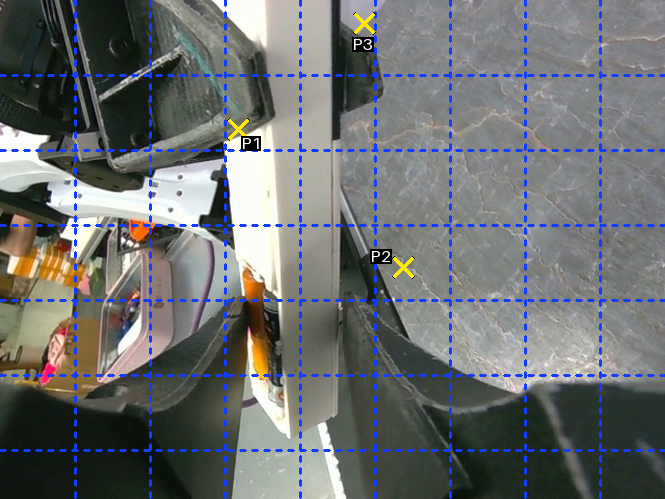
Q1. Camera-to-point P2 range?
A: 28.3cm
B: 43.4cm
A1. B: 43.4cm

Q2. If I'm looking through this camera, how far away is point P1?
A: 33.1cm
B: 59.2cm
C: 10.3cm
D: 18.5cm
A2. C: 10.3cm

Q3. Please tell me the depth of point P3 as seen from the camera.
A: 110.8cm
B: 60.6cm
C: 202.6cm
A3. B: 60.6cm

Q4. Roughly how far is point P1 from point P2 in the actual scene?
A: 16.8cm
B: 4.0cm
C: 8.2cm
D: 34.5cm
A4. D: 34.5cm

